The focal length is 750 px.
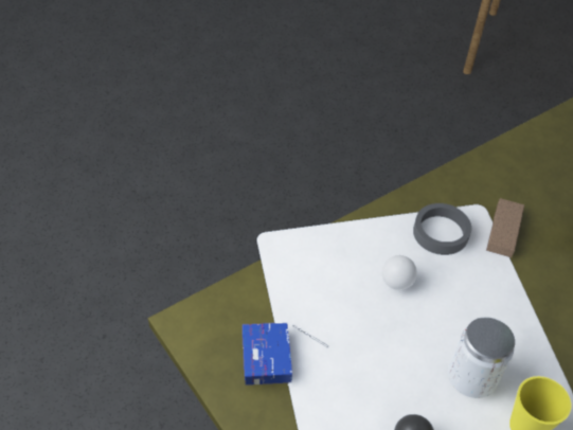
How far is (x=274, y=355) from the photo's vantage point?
3.644 feet

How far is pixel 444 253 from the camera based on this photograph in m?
1.276

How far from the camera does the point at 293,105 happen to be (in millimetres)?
2540

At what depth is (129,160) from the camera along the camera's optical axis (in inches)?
92.59

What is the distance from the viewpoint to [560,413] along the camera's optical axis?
40.48 inches

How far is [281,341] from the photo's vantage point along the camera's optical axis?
3.696 ft

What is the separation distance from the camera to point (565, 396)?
40.29 inches

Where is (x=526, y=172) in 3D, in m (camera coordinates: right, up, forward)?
(0.446, 0.079, 1.414)

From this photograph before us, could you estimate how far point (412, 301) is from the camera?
121.5 cm

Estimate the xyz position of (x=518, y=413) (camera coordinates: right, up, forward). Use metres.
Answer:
(0.317, -0.271, 1.022)

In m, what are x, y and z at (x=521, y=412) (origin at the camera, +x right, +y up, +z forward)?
(0.317, -0.267, 1.010)

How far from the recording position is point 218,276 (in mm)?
2070
